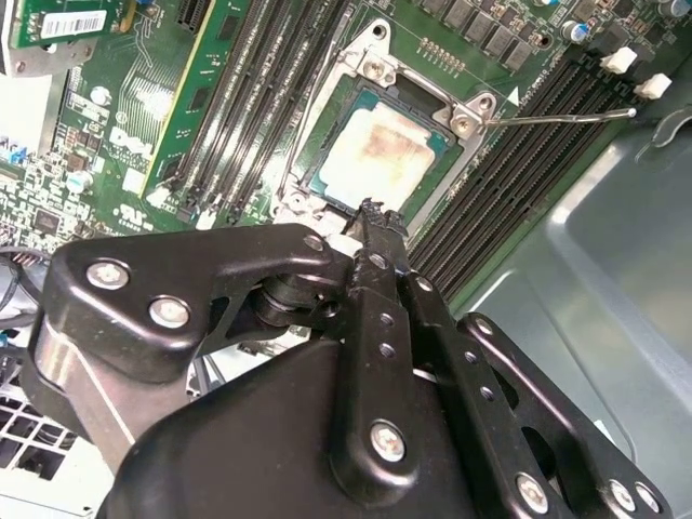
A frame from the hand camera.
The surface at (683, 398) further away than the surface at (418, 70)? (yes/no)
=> No
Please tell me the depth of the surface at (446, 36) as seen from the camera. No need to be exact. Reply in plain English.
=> About 17 centimeters.
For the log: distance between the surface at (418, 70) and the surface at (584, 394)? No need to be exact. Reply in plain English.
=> Somewhere around 14 centimeters.
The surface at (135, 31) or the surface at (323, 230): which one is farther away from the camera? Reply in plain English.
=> The farther one is the surface at (323, 230).
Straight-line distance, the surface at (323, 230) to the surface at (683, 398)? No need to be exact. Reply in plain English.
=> approx 15 centimeters
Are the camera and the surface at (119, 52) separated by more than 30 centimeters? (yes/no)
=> No
